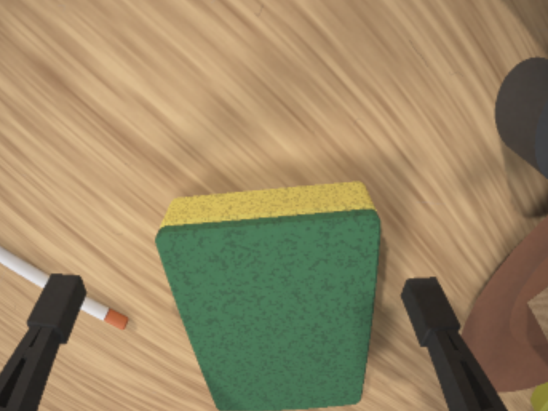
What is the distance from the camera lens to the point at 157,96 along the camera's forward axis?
0.389 ft

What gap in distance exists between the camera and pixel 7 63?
10.9 centimetres

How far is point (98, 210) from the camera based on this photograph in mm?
140

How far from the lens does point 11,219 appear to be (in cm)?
14.3

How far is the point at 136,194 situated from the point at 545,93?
14.5cm

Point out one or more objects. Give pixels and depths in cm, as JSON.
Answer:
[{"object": "pen", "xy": [27, 269], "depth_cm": 15.0}, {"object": "sponge", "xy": [275, 291], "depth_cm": 12.7}]

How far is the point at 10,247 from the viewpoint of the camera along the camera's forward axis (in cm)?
15.0

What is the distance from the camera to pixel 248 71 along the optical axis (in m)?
0.12

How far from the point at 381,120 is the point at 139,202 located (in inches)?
3.65

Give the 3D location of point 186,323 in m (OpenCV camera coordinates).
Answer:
(-0.033, 0.044, 0.136)

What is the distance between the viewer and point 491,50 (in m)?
0.11

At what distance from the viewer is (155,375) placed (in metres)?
0.20

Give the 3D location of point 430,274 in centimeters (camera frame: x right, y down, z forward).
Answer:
(7.0, 3.0, 15.8)
